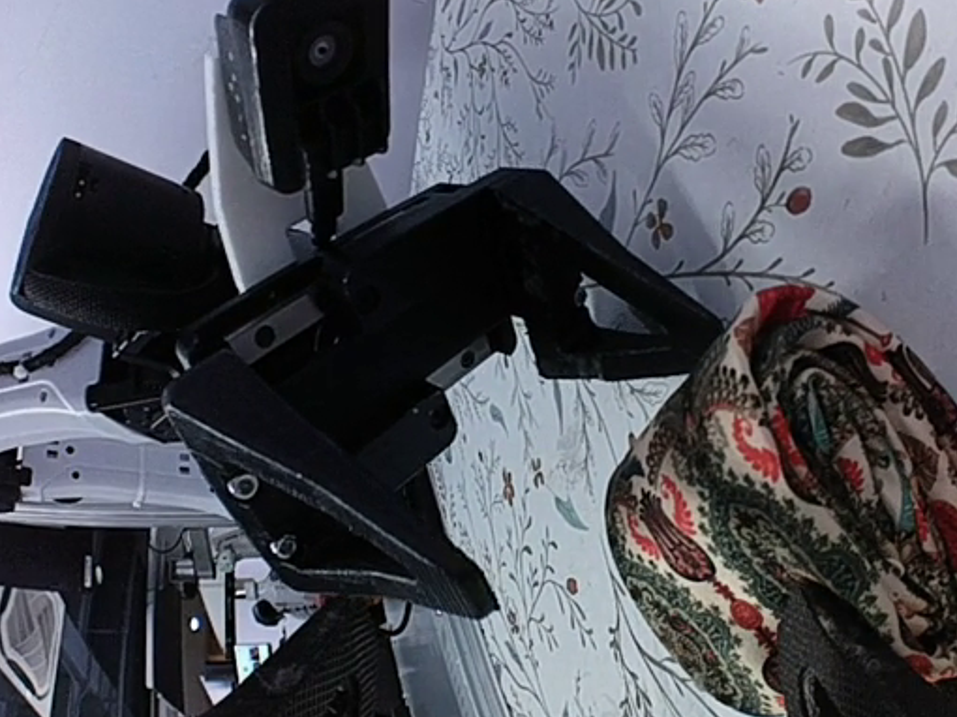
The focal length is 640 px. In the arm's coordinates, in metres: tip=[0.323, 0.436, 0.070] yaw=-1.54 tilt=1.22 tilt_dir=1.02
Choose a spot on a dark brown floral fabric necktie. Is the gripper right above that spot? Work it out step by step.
Dark brown floral fabric necktie: pixel (811, 458)
Going straight down, the gripper lands at: (687, 598)
Error right in the picture ≈ 0.023 m
Error up in the picture ≈ 0.027 m
Picture right, in the arm's axes = (cos(yaw), sin(yaw)) = (cos(-1.54), sin(-1.54)) = (0.031, -1.000)
Picture up, in the arm's axes = (-sin(yaw), cos(yaw)) = (1.000, 0.031)
Move = error right * picture right + error up * picture up = 0.023 * (0.031, -1.000) + 0.027 * (1.000, 0.031) = (0.028, -0.022) m
Goal = tip + move = (0.323, 0.436) + (0.028, -0.022) = (0.351, 0.414) m
Distance to move = sqrt(0.028^2 + (-0.022)^2) = 0.036 m
Lined up (within 0.02 m)? 0.036 >= 0.02, so no
